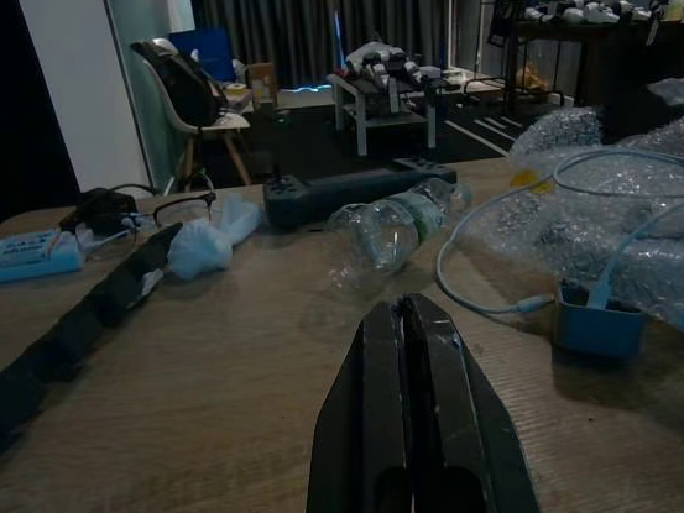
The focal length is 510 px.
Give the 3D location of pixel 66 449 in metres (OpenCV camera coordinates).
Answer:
(-0.139, 0.097, 0.263)

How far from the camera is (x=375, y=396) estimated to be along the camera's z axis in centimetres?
7.2

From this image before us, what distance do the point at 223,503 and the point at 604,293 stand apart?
23.1 cm

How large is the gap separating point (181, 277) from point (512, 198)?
11.41 inches

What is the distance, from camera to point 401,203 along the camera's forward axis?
0.403 m

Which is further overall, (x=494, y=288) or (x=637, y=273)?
(x=494, y=288)

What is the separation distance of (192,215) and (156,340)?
211 millimetres

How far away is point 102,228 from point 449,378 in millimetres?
497

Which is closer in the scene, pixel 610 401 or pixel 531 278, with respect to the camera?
pixel 610 401

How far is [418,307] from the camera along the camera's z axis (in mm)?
97

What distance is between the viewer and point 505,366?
296 millimetres

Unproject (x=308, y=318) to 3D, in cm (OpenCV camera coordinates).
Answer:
(-2.3, 4.4, 36.1)

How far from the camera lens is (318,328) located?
1.145 feet

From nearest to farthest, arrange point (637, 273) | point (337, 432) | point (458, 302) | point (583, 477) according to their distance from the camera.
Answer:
1. point (337, 432)
2. point (583, 477)
3. point (637, 273)
4. point (458, 302)

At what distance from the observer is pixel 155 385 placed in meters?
0.306

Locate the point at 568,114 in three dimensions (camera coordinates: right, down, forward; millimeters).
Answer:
(217, -136, 473)

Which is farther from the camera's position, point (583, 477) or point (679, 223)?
point (679, 223)

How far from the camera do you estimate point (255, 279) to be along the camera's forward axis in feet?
1.370

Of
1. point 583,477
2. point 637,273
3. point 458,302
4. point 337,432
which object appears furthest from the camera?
point 458,302

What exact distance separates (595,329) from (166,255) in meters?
0.331

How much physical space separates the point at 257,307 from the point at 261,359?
0.212 feet

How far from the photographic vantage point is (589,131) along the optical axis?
453 mm

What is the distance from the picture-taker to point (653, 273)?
0.924 ft
